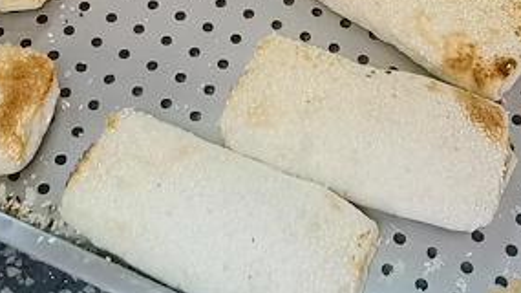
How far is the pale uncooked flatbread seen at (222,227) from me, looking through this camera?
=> Roughly 574 mm
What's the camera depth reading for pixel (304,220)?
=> Roughly 576 mm
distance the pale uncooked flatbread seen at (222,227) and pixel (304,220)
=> Roughly 38 mm
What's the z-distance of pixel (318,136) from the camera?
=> Roughly 598 mm
